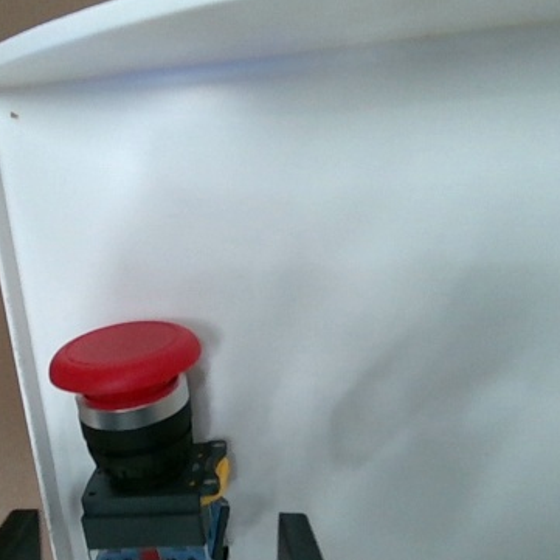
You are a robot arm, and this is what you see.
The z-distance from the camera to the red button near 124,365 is 15.3 cm.
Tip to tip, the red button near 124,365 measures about 4.0 cm.
